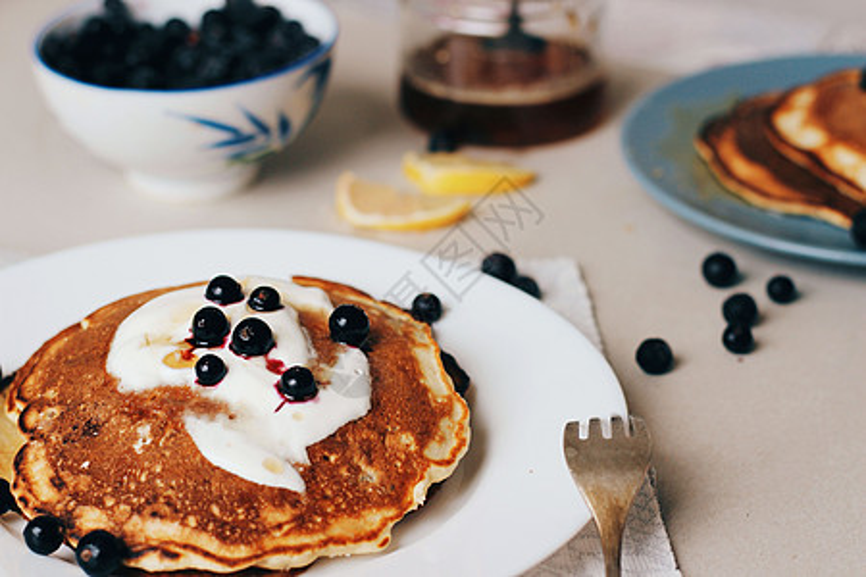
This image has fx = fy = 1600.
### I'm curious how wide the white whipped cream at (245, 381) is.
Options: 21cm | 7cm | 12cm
7cm

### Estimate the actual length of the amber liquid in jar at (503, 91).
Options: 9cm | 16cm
9cm

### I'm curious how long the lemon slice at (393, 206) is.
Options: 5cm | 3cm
5cm

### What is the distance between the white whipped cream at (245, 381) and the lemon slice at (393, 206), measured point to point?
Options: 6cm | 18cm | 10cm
18cm

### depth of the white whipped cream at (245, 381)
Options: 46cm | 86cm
46cm

